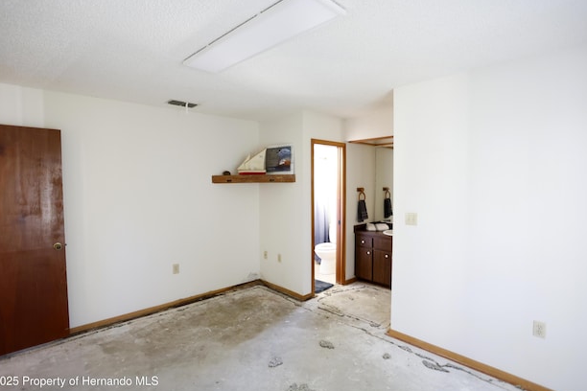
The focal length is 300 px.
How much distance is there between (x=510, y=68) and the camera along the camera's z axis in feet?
7.06

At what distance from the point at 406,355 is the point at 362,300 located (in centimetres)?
118

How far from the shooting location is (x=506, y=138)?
2.19 meters

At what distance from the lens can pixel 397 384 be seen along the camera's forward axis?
214 cm

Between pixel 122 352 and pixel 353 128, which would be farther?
pixel 353 128

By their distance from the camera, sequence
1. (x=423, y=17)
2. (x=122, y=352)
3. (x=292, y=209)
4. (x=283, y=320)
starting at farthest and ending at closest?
(x=292, y=209) > (x=283, y=320) > (x=122, y=352) > (x=423, y=17)

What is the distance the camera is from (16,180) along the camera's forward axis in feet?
8.15

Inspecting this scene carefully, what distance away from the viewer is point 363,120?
3.90 meters

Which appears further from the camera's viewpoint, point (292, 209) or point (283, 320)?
point (292, 209)

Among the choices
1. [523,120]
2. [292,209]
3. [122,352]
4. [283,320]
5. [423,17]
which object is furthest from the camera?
[292,209]

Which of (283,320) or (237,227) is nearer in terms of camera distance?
(283,320)

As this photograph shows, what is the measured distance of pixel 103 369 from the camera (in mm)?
2302

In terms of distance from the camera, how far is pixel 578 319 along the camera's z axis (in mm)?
1937

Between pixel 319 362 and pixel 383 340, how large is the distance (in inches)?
27.4

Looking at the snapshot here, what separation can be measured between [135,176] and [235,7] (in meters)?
2.38

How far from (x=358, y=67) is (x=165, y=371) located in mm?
2768

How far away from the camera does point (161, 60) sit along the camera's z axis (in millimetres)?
2089

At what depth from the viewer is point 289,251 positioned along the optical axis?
385cm

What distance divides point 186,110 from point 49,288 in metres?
2.21

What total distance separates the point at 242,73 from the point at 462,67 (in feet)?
5.57

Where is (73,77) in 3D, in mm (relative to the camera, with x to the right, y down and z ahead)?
(-1771, -952, 2360)

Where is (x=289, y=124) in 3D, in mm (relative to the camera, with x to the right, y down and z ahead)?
(-56, -910, 3766)

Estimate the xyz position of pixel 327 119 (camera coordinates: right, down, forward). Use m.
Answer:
(0.44, -0.99, 3.85)
